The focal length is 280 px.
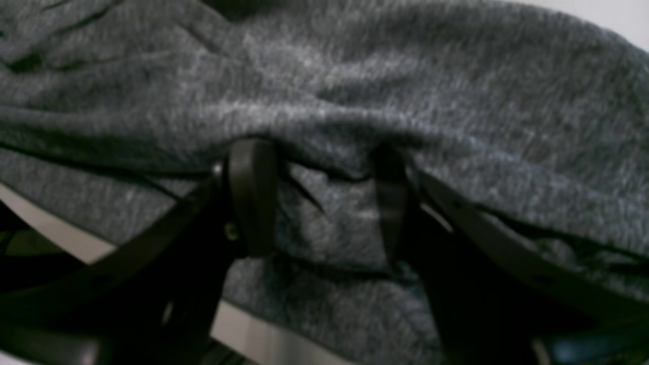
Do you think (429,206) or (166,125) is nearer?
(429,206)

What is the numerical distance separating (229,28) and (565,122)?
15.5 centimetres

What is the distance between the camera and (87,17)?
0.482 ft

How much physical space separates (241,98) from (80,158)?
9.8 centimetres

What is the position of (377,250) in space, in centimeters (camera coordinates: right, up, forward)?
(2.0, -2.5, 10.3)

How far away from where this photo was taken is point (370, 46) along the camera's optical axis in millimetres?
126

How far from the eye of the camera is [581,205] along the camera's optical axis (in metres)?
0.103

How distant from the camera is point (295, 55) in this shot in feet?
0.436

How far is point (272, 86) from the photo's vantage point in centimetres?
12.4

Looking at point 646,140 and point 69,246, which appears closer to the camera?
point 646,140

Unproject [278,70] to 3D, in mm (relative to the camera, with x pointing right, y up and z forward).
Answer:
(-22, 53, 131)

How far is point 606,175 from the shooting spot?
0.108 meters

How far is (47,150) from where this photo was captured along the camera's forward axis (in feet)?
0.484

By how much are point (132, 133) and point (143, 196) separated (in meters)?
0.035

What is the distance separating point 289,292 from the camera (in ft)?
0.417

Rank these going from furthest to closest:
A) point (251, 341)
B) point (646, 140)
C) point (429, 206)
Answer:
point (251, 341) → point (646, 140) → point (429, 206)

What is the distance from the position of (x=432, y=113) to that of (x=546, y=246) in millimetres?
63

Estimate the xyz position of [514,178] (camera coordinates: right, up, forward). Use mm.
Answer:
(68, 2, 100)

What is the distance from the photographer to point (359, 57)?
0.417ft

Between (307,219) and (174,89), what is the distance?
0.289ft

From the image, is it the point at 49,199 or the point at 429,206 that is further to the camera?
the point at 49,199

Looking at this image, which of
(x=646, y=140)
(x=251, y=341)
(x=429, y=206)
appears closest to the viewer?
(x=429, y=206)

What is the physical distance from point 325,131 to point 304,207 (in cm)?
3.1
